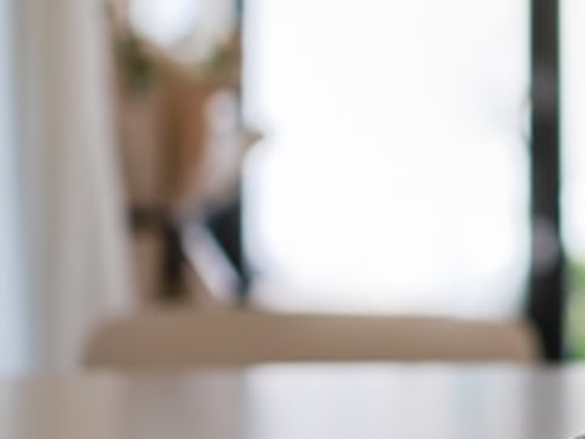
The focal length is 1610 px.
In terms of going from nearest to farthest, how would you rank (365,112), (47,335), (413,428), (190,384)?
(413,428)
(190,384)
(47,335)
(365,112)

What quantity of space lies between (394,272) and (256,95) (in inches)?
22.5

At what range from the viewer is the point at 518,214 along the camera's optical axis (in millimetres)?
4032

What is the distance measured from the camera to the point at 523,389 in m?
1.08

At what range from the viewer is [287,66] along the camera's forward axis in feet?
13.4

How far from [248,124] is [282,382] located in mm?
2685

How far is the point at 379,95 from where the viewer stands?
405 cm

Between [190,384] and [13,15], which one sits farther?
[13,15]

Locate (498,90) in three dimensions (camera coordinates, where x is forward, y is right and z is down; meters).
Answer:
(4.05, 0.52, -0.33)

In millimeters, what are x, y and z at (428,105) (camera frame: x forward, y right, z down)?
(4046, 342, -288)

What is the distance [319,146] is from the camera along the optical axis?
4.07m

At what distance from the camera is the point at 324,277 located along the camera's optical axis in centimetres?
408

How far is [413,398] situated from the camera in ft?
3.31

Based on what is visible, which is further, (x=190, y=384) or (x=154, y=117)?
(x=154, y=117)

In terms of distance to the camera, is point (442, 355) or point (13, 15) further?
point (13, 15)

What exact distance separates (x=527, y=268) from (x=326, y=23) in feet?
2.64

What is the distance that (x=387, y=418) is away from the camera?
36.1 inches

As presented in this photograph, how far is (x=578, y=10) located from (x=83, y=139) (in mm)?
1759

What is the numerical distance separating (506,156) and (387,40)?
0.42 m

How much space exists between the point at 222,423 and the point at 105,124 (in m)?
2.02

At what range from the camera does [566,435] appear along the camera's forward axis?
85cm

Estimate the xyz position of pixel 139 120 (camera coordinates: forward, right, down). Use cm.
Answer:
(315, -29, -19)

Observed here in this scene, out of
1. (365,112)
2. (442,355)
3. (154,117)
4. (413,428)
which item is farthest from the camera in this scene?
(365,112)
